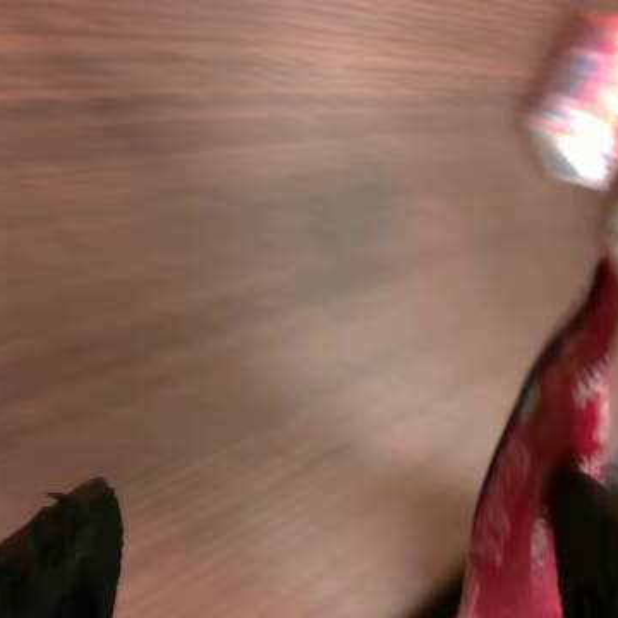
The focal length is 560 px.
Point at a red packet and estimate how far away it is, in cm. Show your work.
Position in the image: (553, 435)
Edges: (506, 429), (600, 456)
Apparent span = √((600 − 506)² + (456 − 429)²) = 98 px
True span ≈ 1.7 cm
Distance from the camera = focal length × true span / apparent span = 560 × 1.7 / 98 = 9.7 cm
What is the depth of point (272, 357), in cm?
21.7
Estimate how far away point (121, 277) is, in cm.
16.5
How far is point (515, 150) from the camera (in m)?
0.289
